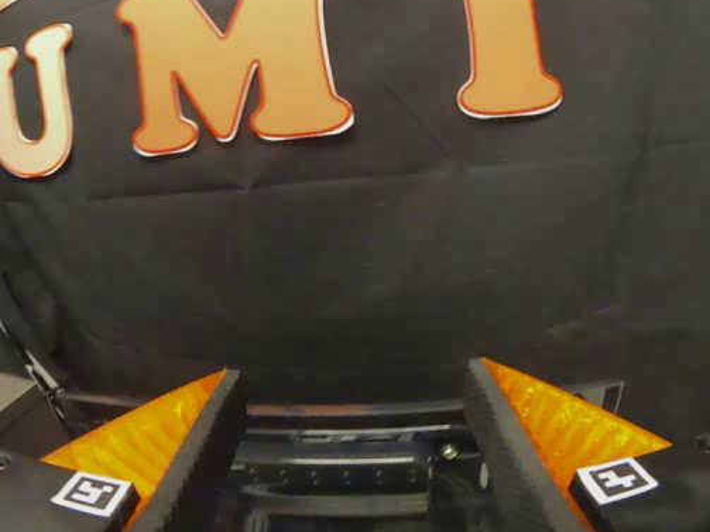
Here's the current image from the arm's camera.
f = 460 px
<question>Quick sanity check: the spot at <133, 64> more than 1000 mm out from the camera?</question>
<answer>No.</answer>
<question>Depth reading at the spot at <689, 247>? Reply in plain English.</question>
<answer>The spot at <689, 247> sits about 678 mm away.</answer>
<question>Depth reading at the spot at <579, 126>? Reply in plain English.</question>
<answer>Roughly 634 mm.</answer>
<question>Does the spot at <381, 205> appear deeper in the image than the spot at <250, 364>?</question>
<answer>No.</answer>
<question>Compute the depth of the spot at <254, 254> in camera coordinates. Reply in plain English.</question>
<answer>Estimated at 783 mm.</answer>
